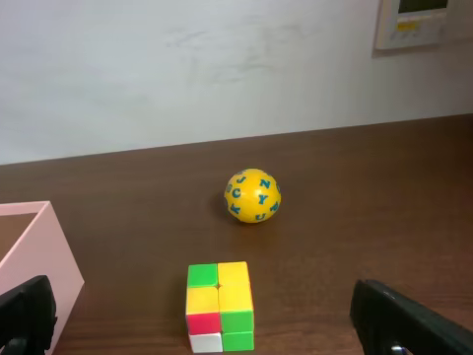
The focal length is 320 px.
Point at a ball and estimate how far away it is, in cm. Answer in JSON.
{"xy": [252, 190], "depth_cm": 35.6}
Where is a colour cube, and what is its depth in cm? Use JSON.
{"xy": [220, 305], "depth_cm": 23.3}
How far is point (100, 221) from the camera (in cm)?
42.9
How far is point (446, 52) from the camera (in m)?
0.569
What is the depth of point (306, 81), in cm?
58.2
